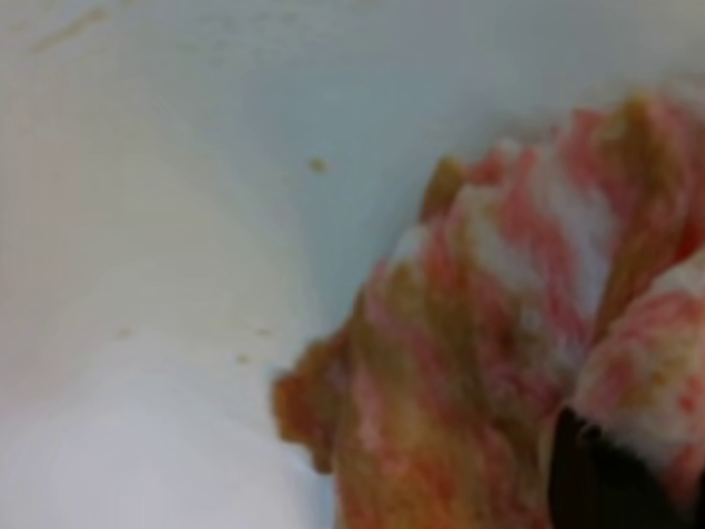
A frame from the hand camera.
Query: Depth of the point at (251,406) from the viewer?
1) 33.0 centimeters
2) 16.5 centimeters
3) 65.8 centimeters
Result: 2
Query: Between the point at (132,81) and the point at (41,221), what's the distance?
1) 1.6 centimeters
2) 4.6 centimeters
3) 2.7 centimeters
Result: 2
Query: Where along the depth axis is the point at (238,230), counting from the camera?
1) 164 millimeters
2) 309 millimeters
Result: 1
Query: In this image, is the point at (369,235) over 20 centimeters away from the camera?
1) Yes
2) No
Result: 2
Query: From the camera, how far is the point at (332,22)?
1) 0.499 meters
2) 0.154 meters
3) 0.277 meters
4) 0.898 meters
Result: 2
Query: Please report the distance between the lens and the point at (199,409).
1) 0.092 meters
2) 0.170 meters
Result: 2
